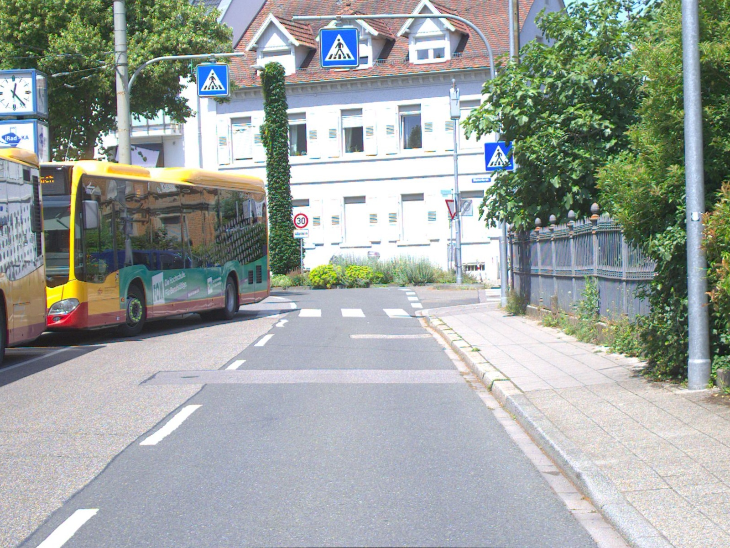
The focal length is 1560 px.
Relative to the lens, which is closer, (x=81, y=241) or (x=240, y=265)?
(x=81, y=241)

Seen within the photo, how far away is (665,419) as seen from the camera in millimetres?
12207

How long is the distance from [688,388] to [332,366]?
6.53m

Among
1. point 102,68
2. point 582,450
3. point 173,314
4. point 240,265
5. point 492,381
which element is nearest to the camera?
point 582,450

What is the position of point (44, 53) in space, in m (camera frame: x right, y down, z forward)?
(-8.53, -5.84, 41.66)

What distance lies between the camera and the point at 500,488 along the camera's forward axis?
32.7 feet

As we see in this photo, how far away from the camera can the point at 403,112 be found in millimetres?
63769

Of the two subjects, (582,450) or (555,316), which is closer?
(582,450)

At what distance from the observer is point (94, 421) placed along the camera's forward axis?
1389 cm

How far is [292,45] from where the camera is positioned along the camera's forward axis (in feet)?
216

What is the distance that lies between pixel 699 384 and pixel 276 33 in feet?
176

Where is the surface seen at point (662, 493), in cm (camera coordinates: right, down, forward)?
(176, 129, 926)

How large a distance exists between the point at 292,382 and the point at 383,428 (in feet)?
14.9

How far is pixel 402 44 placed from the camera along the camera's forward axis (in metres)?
65.4

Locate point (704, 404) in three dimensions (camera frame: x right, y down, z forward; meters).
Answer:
(2.80, 1.07, 12.90)

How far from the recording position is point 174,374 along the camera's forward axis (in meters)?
19.2

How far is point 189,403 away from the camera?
15.3 meters

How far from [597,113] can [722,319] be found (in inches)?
508

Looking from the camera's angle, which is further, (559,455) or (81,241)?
(81,241)

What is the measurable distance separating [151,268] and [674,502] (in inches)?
767

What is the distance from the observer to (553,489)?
9.99 metres

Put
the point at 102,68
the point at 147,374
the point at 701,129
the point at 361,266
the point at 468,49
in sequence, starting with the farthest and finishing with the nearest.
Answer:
the point at 468,49, the point at 361,266, the point at 102,68, the point at 147,374, the point at 701,129

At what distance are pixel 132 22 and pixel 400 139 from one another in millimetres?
26206
